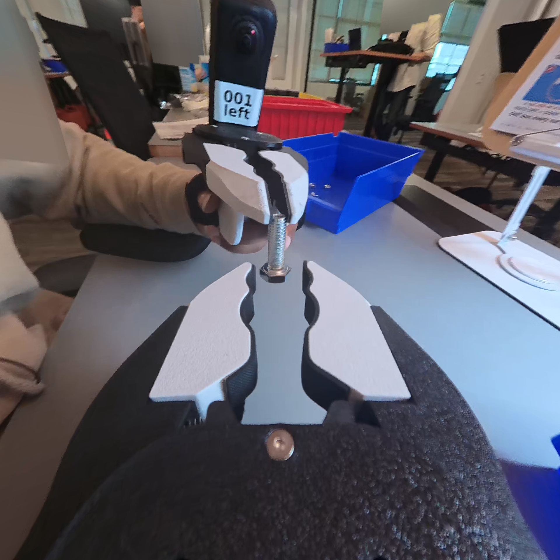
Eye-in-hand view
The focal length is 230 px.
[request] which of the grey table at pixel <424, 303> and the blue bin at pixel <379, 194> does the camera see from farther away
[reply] The blue bin.
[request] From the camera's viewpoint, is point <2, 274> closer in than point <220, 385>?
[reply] Nope.
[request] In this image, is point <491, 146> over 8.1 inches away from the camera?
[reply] Yep.
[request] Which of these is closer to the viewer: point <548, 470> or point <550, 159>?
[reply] Point <548, 470>.
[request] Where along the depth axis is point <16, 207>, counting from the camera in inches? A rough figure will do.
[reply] 11 inches.
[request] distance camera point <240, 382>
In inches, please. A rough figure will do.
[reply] 3 inches.
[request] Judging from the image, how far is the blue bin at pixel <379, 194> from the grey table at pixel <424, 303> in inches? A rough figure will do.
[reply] 10 inches.
